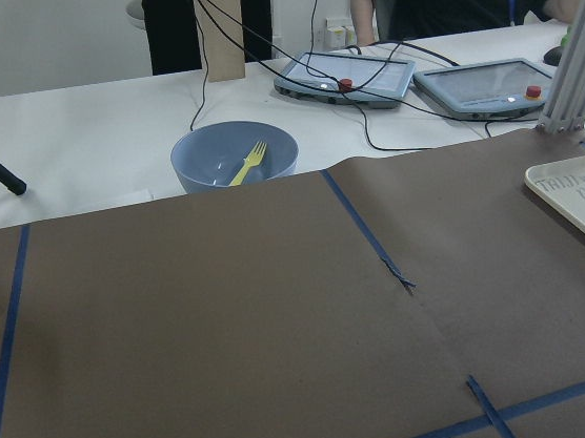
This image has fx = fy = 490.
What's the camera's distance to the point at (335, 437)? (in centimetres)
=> around 39.2 cm
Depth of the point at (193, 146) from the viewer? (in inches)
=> around 30.8 in
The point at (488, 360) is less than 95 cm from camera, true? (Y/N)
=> Y
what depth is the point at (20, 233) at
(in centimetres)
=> around 58.6 cm
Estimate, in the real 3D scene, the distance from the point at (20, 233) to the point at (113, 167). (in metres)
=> around 0.324 m
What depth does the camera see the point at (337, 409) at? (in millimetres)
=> around 412 mm
